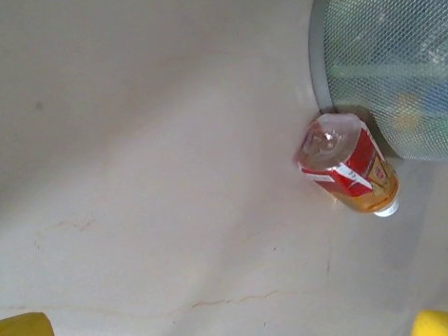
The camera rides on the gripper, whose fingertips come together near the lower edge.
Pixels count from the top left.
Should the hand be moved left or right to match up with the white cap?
Looks like right.
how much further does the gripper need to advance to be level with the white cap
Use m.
0.269 m ahead.
